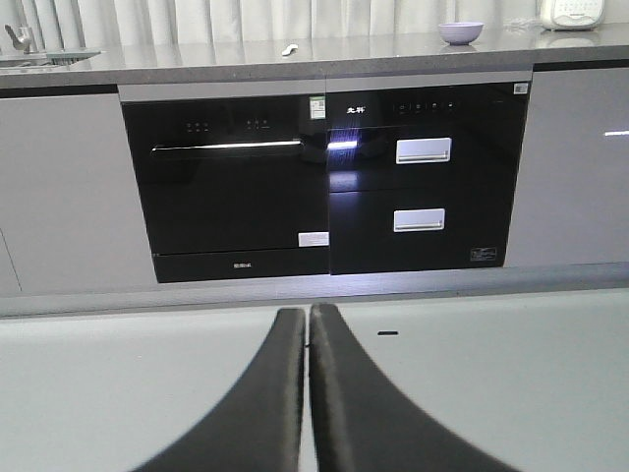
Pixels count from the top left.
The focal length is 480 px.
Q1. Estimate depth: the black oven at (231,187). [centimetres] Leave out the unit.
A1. 150.0

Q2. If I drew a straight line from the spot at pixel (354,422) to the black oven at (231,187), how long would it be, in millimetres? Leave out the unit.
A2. 1451

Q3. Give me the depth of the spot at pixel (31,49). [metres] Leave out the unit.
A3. 1.786

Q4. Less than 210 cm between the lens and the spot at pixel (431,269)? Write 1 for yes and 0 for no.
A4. 1

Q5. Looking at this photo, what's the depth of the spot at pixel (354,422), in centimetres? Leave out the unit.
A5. 7.1

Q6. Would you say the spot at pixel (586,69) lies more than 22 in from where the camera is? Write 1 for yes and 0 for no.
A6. 1

